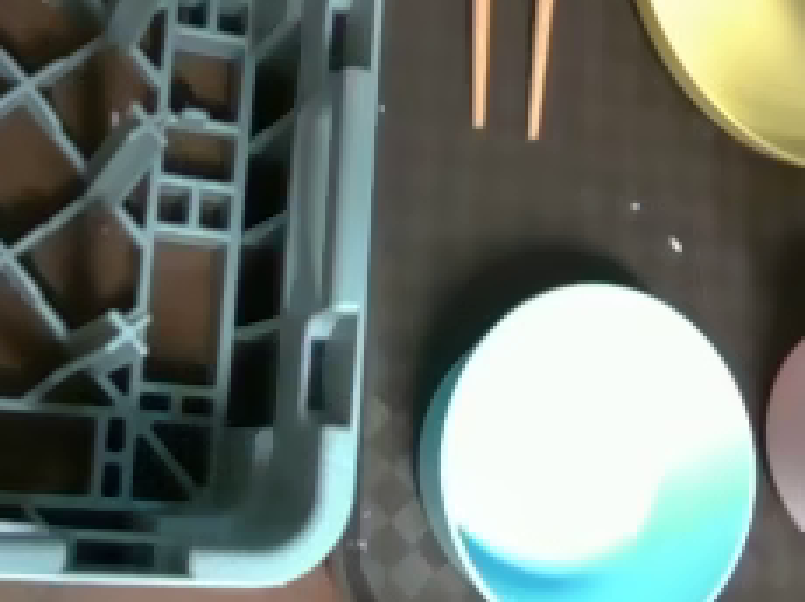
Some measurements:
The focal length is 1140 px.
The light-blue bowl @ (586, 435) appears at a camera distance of 41.3 centimeters.
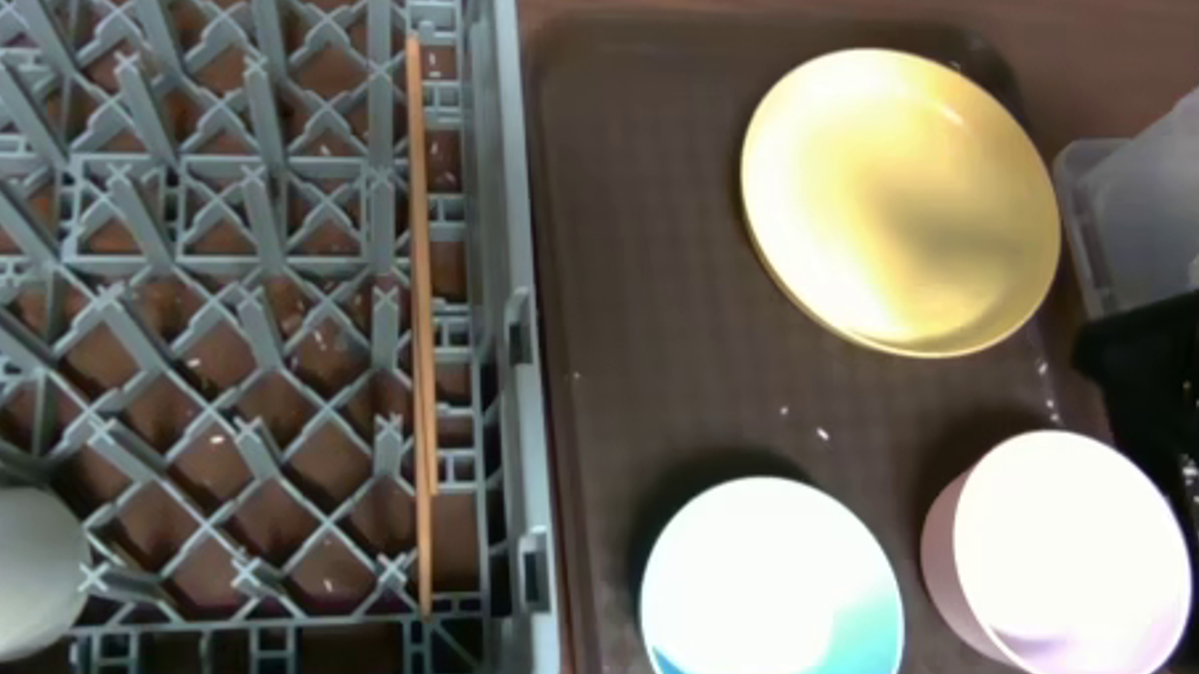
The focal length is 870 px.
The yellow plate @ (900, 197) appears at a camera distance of 48.1 centimeters.
